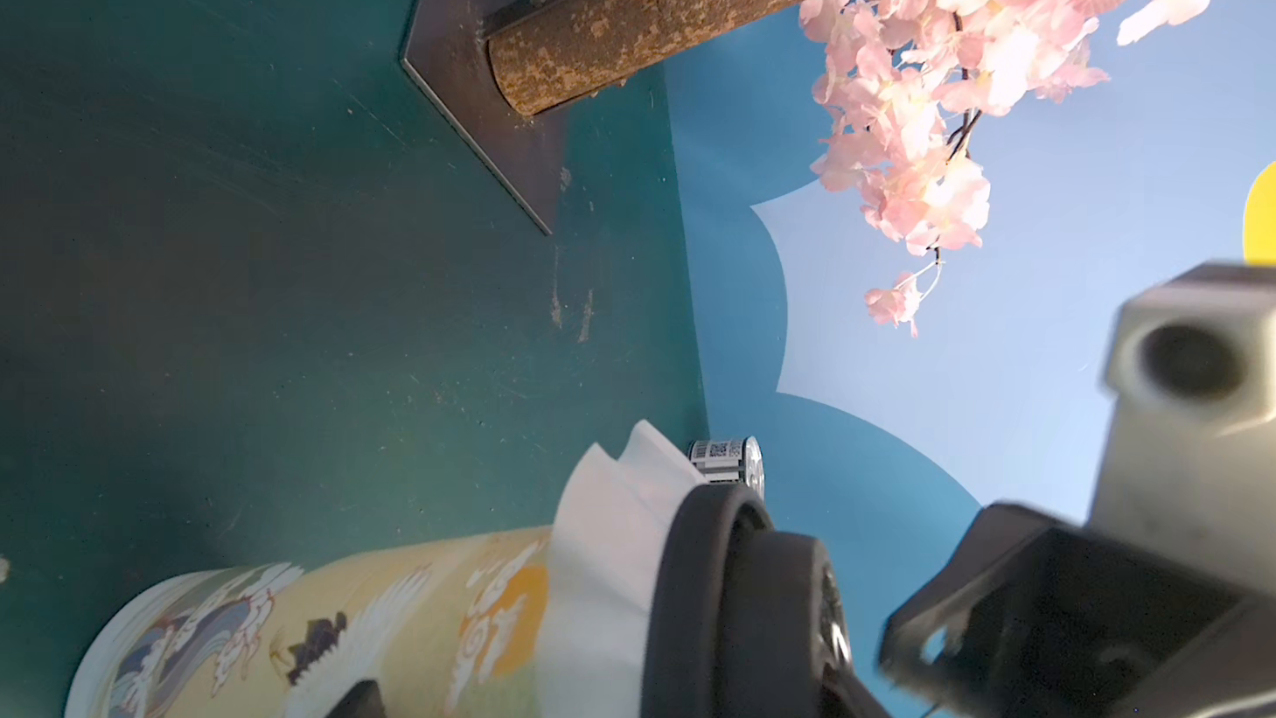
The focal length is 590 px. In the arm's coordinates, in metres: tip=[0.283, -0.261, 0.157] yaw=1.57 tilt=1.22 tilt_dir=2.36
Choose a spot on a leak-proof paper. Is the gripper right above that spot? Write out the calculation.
Leak-proof paper: at (596, 603)
Spot straight below the gripper: (208, 612)
Error right in the image ≈ -0.017 m, after correcting for the viewing angle (in raw pixels, the point is right of the landing spot)
Error up in the image ≈ 0.011 m
Image right, in the arm's axes = (cos(yaw), sin(yaw)) = (cos(1.57), sin(1.57)) = (0.001, 1.000)
Image up, in the arm's axes = (-sin(yaw), cos(yaw)) = (-1.000, 0.001)
Move = error right × image right + error up × image up = -0.017 × (0.001, 1.000) + 0.011 × (-1.000, 0.001) = (-0.011, -0.017) m
Goal = tip + move = (0.283, -0.261) + (-0.011, -0.017) = (0.272, -0.278) m
Distance to move = √((-0.011)² + (-0.017)²) = 0.02025 m
Lined up (within 0.02 m)? 0.02025 ≥ 0.02, so no
